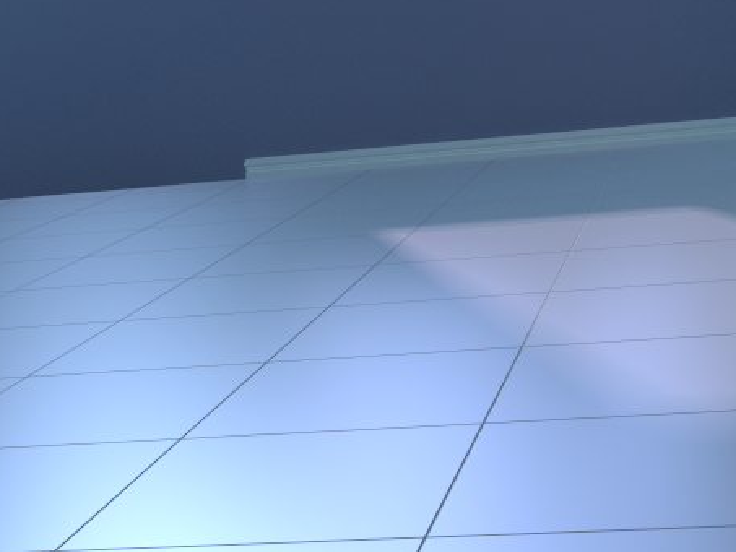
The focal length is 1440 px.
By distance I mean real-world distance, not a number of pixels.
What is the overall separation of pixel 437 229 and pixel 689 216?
560 millimetres

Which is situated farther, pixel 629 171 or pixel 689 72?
pixel 689 72

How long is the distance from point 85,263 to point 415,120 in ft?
4.61

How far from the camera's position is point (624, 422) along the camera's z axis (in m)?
1.69

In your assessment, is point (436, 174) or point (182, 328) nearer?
point (182, 328)

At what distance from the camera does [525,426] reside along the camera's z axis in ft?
5.67

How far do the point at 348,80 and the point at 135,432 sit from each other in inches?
103

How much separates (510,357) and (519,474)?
1.61ft

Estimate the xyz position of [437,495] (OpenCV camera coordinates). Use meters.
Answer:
(0.07, 0.23, 1.53)

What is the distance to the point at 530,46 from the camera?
13.9 ft

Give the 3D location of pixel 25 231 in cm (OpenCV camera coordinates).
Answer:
(-92, -12, 394)

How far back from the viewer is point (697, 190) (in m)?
3.29

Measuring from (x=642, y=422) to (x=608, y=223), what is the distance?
4.49ft

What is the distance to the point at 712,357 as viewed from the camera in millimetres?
1912

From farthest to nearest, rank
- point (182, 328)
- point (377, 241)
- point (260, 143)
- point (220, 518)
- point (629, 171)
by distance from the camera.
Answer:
point (260, 143) → point (629, 171) → point (377, 241) → point (182, 328) → point (220, 518)

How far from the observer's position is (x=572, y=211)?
321cm

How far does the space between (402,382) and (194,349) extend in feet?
1.55

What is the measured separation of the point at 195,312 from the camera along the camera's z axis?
262 cm

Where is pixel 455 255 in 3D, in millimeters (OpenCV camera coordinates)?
(174, -41, 2855)

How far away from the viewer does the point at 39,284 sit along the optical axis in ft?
10.1

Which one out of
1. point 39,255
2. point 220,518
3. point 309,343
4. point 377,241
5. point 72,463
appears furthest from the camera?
point 39,255

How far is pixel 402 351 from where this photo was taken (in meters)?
2.16

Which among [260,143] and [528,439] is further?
[260,143]
